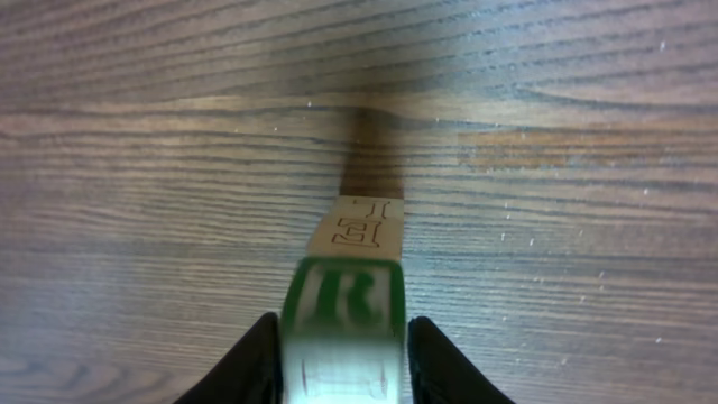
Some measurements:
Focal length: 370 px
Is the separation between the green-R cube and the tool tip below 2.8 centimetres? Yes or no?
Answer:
Yes.
